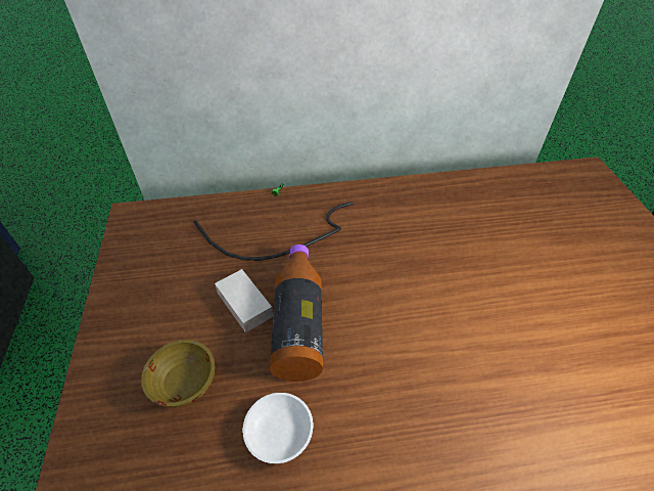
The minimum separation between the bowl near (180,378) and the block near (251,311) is 6.1 cm.
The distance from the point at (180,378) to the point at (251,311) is 13.3 cm.
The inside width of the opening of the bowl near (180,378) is 8.5 cm.
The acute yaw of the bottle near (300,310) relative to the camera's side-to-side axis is 89°.
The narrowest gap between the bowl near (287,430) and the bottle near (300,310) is 2.5 cm.
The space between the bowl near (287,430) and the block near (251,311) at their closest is 11.5 cm.
